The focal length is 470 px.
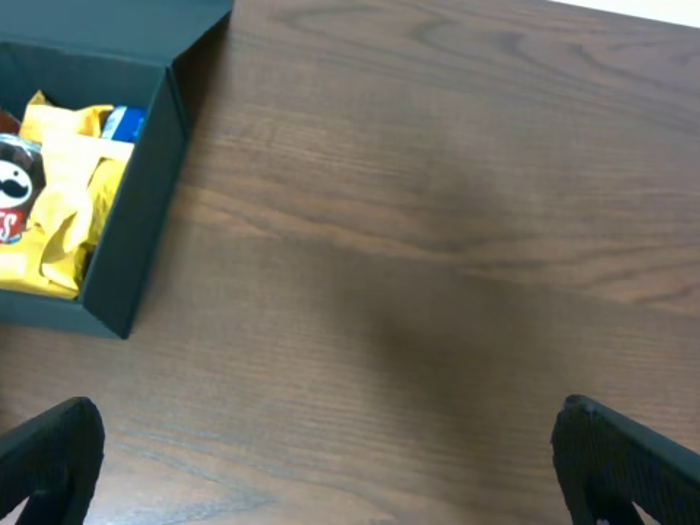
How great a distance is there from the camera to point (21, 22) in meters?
0.34

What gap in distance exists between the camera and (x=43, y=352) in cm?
31.0

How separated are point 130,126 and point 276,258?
0.15 m

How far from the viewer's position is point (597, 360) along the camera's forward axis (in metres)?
0.36

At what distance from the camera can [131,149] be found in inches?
11.64

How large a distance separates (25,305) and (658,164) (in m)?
0.53

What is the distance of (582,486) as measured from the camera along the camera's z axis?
8.6 centimetres

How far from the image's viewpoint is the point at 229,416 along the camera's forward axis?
1.021 feet

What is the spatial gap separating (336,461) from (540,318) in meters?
0.19

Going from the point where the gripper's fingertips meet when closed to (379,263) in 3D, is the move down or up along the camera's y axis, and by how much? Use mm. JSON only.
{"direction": "up", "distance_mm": 34}

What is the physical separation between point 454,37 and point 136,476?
1.589ft

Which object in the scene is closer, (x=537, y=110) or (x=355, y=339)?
(x=355, y=339)

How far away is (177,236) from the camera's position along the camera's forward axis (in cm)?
36.0

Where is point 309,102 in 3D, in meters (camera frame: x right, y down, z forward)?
(-0.038, -0.147, 0.432)

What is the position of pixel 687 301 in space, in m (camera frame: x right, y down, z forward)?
(0.272, 0.031, 0.397)

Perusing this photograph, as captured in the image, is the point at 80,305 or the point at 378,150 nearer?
the point at 80,305

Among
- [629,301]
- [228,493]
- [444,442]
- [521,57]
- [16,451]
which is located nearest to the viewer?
[16,451]

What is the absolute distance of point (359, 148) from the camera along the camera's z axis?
418 mm

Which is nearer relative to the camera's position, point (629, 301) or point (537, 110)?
point (629, 301)

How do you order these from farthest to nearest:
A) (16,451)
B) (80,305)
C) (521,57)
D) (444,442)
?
(521,57), (444,442), (80,305), (16,451)

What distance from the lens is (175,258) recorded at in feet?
1.16

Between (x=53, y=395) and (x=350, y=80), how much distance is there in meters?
0.36

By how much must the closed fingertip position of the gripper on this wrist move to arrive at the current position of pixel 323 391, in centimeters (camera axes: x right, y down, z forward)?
(-1.3, 5.5, 23.2)

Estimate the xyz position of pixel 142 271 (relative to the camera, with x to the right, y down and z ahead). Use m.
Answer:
(-0.152, 0.007, 0.335)

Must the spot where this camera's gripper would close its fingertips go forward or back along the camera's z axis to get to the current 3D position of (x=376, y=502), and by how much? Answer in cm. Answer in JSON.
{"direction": "forward", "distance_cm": 20.8}

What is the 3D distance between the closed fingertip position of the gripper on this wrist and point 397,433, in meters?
0.24
